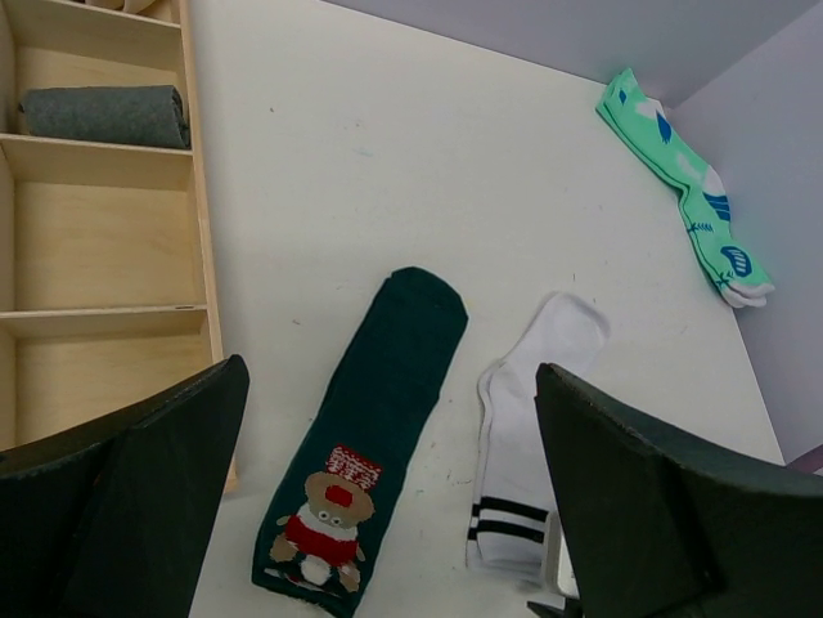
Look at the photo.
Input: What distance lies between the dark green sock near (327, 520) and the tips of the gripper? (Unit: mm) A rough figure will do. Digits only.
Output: 240
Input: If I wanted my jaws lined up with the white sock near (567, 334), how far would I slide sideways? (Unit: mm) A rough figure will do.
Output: right by 164
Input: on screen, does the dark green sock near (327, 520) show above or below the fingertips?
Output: below
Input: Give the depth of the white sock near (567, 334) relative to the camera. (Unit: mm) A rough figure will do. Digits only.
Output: 512
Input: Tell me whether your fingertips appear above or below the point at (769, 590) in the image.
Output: above
